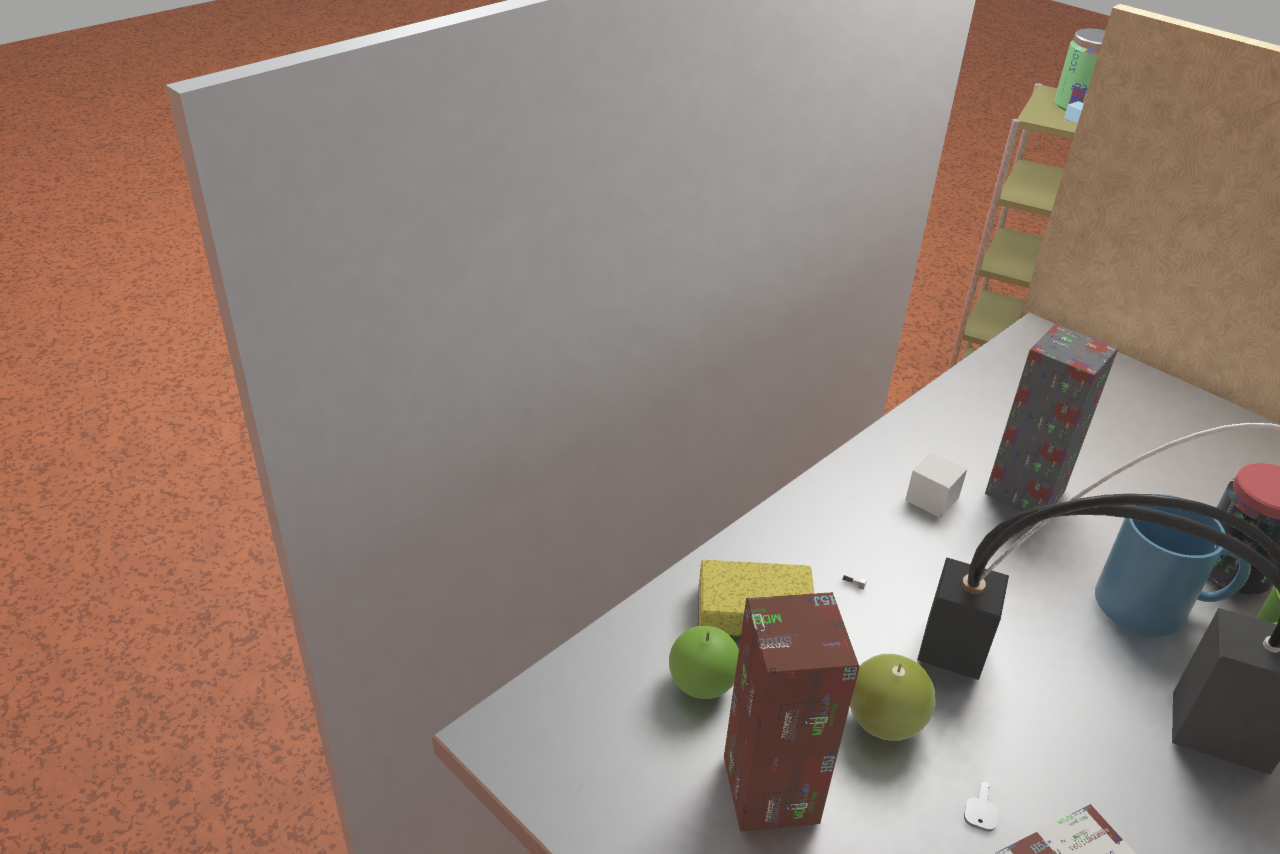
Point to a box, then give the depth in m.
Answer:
(1049, 418), 1.123 m

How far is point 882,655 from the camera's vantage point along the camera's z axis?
95.2cm

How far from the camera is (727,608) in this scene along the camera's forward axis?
3.348ft

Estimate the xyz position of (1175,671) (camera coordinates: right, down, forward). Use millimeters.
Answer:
(508, 232, 1030)

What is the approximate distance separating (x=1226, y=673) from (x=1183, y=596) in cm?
14.2

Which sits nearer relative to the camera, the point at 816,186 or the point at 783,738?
the point at 783,738

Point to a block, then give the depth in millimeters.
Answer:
(935,484), 1169 millimeters

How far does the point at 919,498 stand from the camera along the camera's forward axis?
119.3 centimetres

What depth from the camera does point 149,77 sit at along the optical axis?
4.004 m

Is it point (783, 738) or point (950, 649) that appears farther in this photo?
point (950, 649)

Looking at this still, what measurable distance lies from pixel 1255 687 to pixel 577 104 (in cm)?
76.6

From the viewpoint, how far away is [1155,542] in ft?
3.606

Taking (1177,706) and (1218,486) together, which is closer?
(1177,706)

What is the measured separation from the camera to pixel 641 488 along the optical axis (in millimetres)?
1387

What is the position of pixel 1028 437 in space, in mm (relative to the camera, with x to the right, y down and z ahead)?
(411, 11, 1150)

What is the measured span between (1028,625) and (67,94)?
12.899 feet

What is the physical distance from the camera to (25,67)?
4035mm

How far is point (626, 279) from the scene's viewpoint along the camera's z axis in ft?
3.819

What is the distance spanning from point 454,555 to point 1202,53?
39.83 inches
